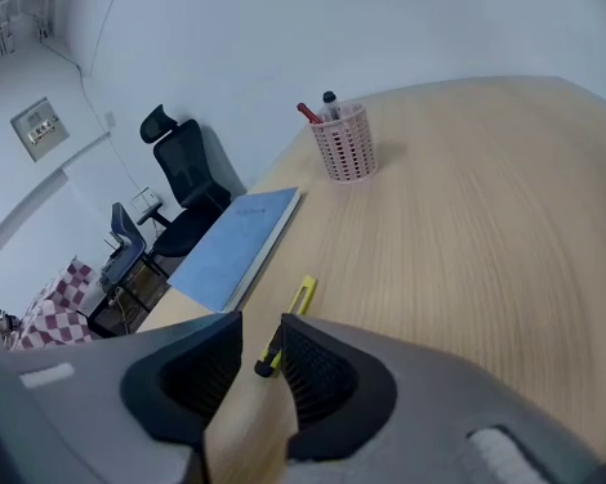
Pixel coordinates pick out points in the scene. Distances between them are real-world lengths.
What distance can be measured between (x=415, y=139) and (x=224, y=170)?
1260 mm

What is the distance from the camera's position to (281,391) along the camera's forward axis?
13.1 cm

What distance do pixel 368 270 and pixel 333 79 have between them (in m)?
0.821

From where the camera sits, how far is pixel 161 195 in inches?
67.84

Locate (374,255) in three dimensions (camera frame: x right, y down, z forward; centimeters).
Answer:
(6.9, 1.4, 19.0)

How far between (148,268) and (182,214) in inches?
33.35

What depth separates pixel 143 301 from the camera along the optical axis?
1.363 m

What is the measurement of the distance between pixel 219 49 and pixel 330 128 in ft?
3.107

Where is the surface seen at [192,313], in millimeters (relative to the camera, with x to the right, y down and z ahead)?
(-130, 91, 209)

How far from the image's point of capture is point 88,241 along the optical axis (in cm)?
126.4

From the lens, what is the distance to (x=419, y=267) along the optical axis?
6.48 inches

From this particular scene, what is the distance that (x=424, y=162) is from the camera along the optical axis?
0.831 feet

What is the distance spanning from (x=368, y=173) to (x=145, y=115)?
1.753m

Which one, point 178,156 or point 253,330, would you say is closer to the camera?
point 253,330

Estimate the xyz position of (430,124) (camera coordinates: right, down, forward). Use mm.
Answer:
(260, -221, 323)

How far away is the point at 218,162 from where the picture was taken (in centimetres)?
120.8

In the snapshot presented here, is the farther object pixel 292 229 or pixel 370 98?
pixel 370 98

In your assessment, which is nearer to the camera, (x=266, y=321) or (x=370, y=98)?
(x=266, y=321)

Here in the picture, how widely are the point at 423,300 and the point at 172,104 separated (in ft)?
5.045

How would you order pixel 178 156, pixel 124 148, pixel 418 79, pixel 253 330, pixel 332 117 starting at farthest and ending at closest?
1. pixel 124 148
2. pixel 178 156
3. pixel 418 79
4. pixel 332 117
5. pixel 253 330

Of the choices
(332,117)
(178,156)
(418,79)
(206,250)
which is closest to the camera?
(332,117)

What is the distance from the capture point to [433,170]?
0.236 metres

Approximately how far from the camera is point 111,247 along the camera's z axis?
146.7 cm
